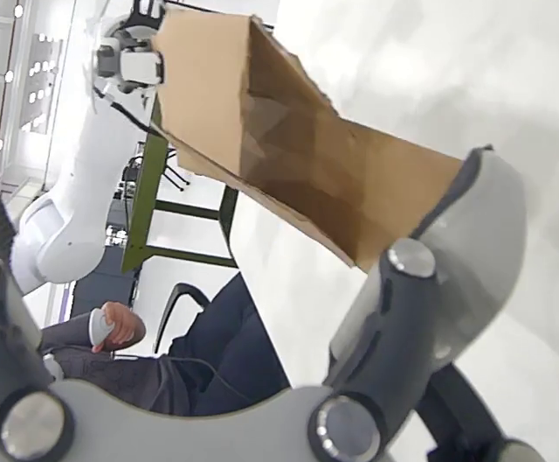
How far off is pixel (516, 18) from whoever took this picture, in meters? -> 0.256 meters
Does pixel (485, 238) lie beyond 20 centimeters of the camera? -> nope
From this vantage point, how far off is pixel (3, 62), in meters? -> 6.087 meters
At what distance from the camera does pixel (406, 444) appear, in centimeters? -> 33.7 centimeters
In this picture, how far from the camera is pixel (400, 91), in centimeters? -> 36.3 centimeters
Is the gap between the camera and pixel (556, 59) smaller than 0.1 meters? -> nope
